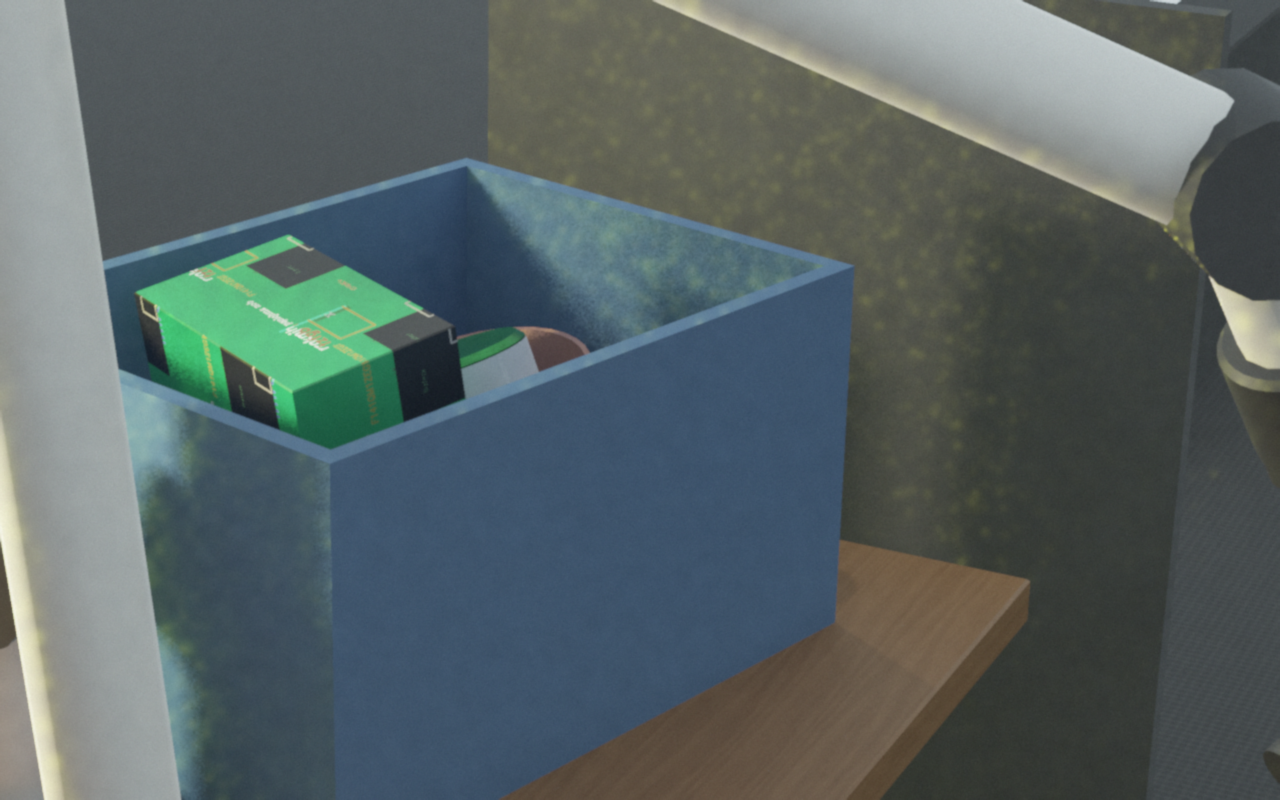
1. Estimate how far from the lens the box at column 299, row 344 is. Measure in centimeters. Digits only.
142
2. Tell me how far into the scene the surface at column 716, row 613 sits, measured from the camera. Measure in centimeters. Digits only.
154
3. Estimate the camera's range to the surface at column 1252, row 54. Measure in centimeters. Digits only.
386
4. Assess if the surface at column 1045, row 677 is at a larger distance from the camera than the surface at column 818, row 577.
yes
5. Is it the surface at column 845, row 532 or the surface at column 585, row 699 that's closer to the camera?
surface at column 585, row 699
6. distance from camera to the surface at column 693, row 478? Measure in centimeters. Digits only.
149
